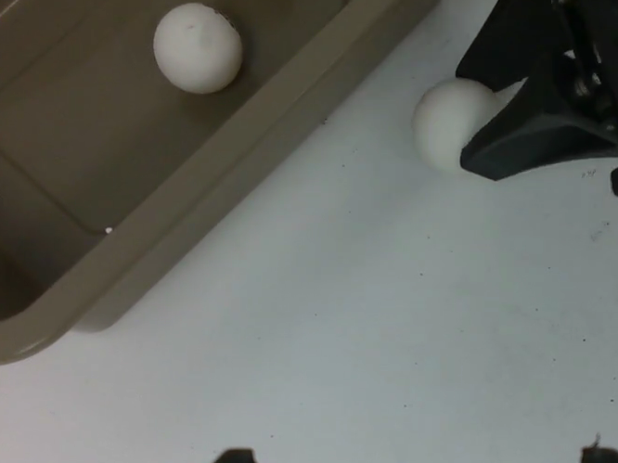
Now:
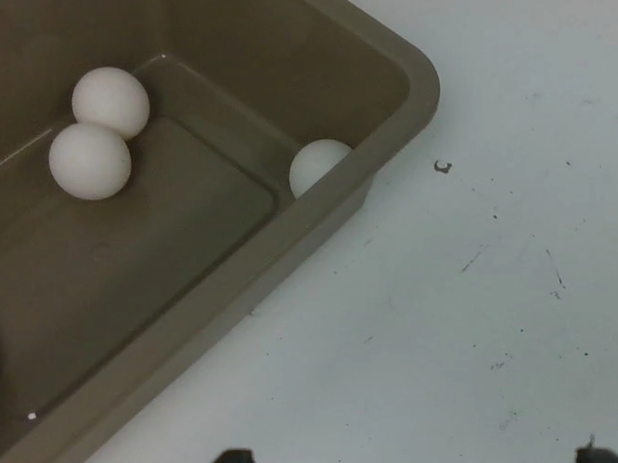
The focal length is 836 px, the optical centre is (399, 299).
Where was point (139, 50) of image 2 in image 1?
out of view
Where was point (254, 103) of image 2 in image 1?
out of view
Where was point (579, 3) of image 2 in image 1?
out of view
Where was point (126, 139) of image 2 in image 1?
out of view
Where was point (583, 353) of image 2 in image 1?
out of view
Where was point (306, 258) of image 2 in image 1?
[379, 63]
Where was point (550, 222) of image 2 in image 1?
out of view
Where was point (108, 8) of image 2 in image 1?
out of view
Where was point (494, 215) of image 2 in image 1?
hidden
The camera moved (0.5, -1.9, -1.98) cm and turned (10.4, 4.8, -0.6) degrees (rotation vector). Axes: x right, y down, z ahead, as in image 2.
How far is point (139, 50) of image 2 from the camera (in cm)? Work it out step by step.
Same point in image 1: out of view, so can't triangulate
Estimated depth ≈ 50.7 cm
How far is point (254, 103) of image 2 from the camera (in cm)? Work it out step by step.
Same point in image 1: out of view, so can't triangulate
Estimated depth ≈ 49.6 cm
